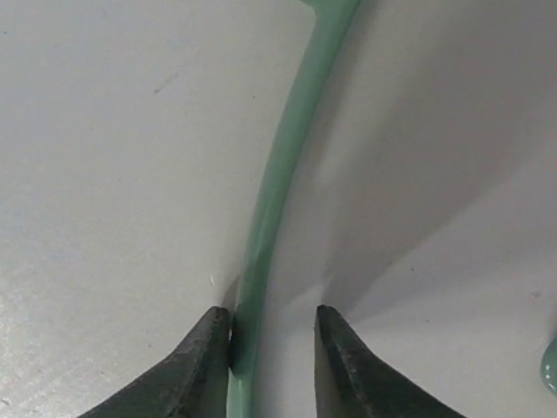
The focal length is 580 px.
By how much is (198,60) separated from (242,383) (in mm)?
83

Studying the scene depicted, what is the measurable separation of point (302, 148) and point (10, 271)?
0.263 feet

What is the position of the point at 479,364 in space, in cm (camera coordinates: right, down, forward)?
(5.4, 4.2, 15.2)

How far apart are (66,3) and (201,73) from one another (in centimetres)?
3.2

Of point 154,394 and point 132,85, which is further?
point 132,85

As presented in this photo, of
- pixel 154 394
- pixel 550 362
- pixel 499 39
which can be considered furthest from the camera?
pixel 550 362

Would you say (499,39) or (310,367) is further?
(310,367)

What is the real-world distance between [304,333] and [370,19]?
0.255 feet

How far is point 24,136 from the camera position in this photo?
137mm

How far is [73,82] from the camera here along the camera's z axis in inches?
5.25

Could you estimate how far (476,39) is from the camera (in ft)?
0.426

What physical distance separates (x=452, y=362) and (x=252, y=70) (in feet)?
0.297

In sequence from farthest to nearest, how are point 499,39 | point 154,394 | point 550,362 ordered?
point 550,362
point 499,39
point 154,394

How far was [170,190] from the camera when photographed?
14.0cm

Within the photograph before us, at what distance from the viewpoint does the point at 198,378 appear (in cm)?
9.4

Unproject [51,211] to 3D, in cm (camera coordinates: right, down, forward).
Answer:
(-5.5, 0.1, 14.2)

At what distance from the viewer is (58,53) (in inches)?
5.18

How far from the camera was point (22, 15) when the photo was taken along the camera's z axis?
13.0 cm

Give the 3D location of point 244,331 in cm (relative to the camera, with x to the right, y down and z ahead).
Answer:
(-0.9, 3.2, 14.9)

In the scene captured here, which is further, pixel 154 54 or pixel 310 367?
pixel 310 367

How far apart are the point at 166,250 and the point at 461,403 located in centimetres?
9.0

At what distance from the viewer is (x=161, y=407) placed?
81mm

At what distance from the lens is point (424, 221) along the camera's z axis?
14.1 centimetres
